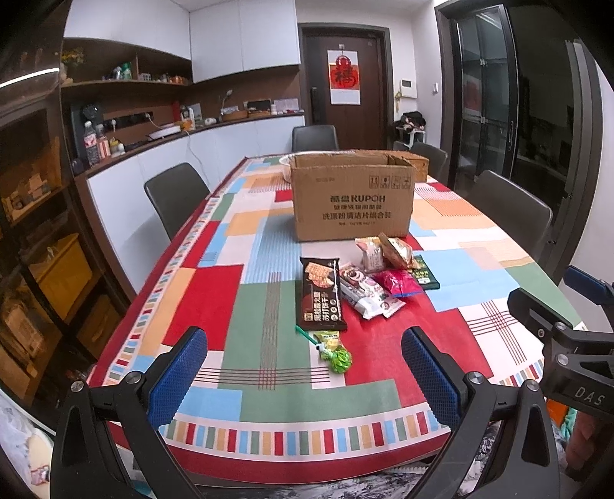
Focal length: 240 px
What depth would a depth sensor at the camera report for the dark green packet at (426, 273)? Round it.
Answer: Approximately 0.35 m.
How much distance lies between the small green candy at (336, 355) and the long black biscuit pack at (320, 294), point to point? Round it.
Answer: Looks like 0.09 m.
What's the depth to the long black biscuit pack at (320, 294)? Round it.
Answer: Depth: 0.32 m.
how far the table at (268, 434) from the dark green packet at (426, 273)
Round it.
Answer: Straight line: 0.32 m.
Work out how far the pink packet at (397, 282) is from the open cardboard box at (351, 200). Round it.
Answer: approx 0.17 m
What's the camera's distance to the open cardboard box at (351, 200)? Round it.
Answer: About 0.41 m from the camera.
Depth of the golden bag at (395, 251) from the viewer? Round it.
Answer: Maybe 0.33 m.
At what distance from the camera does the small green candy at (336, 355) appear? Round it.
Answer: Its depth is about 0.25 m.
